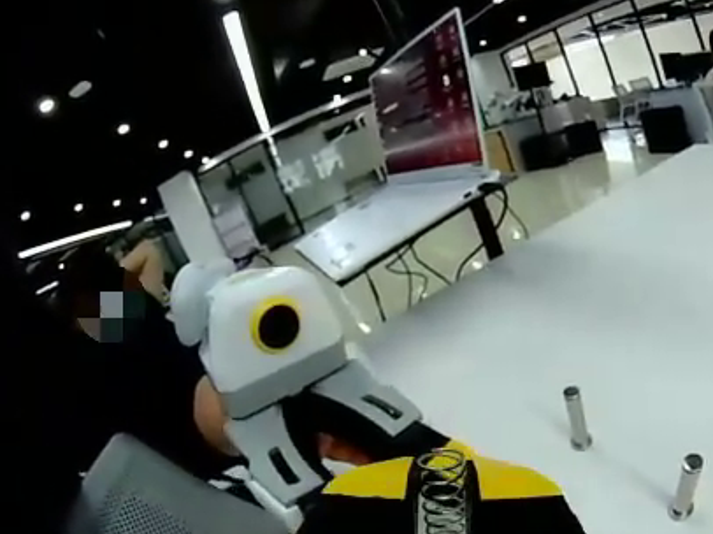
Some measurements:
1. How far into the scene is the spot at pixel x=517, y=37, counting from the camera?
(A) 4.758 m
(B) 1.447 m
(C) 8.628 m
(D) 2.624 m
A
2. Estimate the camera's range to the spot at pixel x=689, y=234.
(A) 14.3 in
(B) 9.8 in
A
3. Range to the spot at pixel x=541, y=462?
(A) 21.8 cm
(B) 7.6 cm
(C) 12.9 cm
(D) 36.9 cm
A
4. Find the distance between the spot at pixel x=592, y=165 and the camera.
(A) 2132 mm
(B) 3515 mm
B
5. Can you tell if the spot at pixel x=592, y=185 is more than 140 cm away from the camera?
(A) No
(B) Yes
B
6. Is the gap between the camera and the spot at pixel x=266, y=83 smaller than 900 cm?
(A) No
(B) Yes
B
